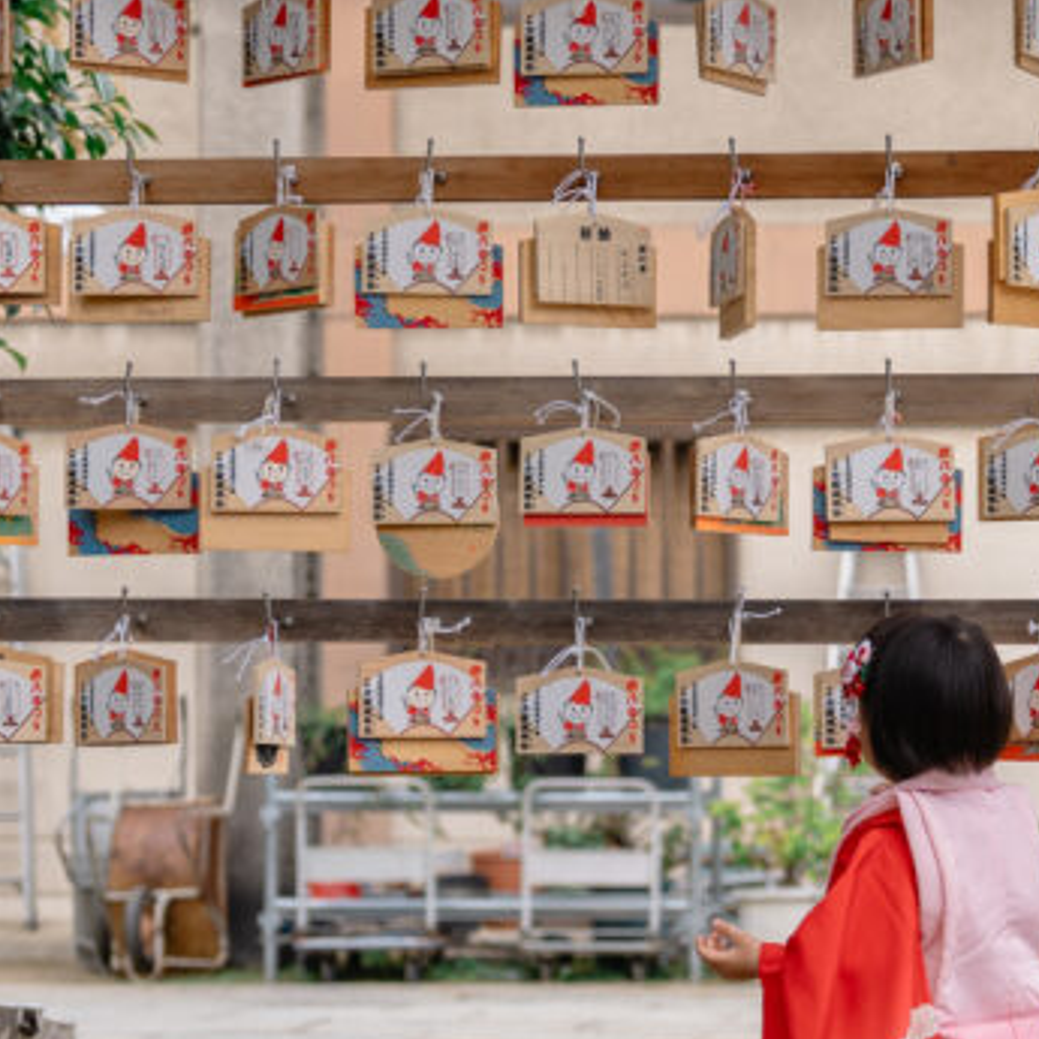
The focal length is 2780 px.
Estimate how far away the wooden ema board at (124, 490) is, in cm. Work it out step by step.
Opposite edges: (132, 423), (132, 556)
Real size ≈ 23.2 cm
Size in the image = 556 - 423 = 133 px
Distance from the camera = focal length * real size / size in the image = 2780 * 23.2 / 133 = 484.9 cm
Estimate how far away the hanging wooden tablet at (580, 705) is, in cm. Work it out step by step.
Opposite edges: (517, 711), (642, 711)
Real size ≈ 22.0 cm
Size in the image = 642 - 517 = 125 px
Distance from the camera = focal length * real size / size in the image = 2780 * 22.0 / 125 = 489.3 cm
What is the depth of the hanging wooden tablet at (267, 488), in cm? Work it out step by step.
Opposite edges: (202, 485), (350, 485)
Real size ≈ 25.9 cm
Size in the image = 350 - 202 = 148 px
Distance from the camera = focal length * real size / size in the image = 2780 * 25.9 / 148 = 486.5 cm
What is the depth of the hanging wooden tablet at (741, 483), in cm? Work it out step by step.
Opposite edges: (741, 431), (741, 534)
Real size ≈ 17.8 cm
Size in the image = 534 - 431 = 103 px
Distance from the camera = focal length * real size / size in the image = 2780 * 17.8 / 103 = 480.4 cm
